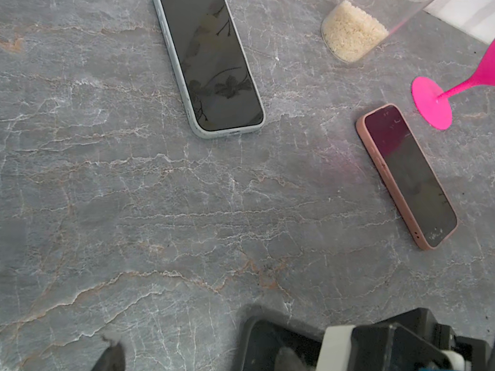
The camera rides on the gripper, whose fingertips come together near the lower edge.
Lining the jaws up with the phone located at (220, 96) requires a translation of 2.1 centimeters to the right and 2.1 centimeters up.
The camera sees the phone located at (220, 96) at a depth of 28.2 centimeters.
